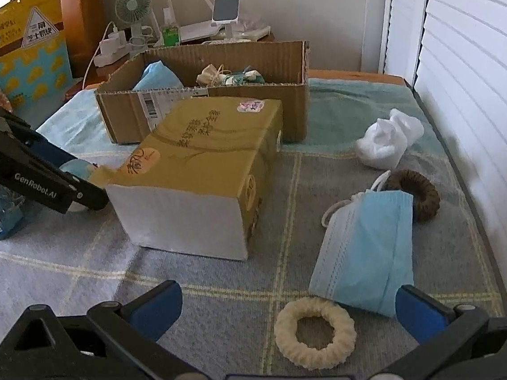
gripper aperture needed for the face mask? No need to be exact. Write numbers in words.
Five centimetres.
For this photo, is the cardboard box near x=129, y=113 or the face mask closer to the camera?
The face mask.
